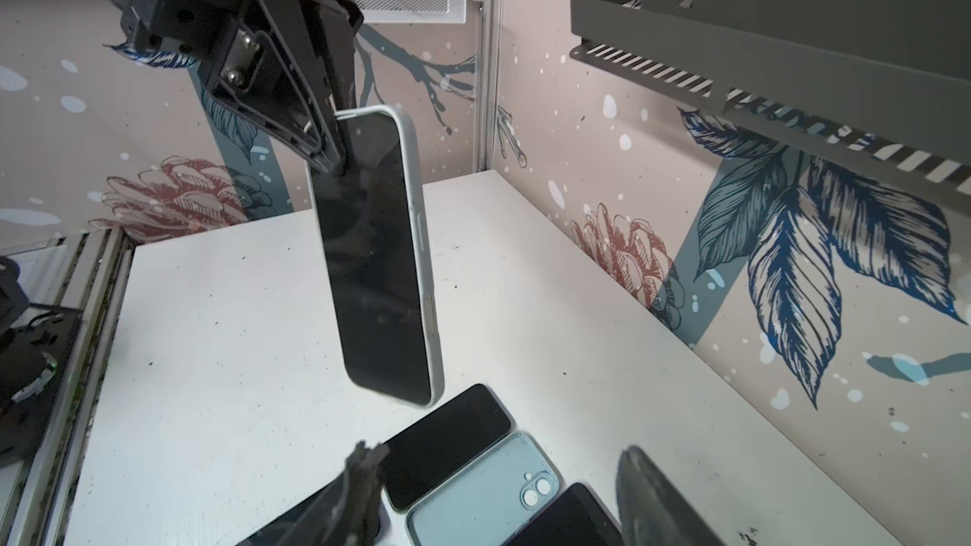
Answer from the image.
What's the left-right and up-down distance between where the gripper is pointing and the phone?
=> Left: 67 millimeters, then up: 3 millimeters.
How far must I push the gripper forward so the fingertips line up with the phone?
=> 110 millimeters.
